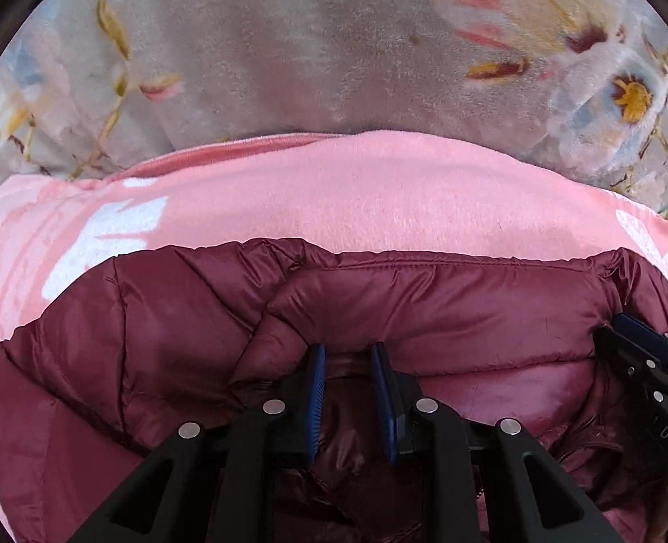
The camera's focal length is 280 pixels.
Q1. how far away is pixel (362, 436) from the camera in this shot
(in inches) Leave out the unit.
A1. 3

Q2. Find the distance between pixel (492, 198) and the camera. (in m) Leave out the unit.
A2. 0.16

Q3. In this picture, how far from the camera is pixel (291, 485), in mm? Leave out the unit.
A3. 77

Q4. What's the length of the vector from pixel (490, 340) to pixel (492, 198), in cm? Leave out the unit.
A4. 11

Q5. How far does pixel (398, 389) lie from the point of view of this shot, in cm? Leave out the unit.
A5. 8

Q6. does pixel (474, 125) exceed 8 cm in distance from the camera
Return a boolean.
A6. true

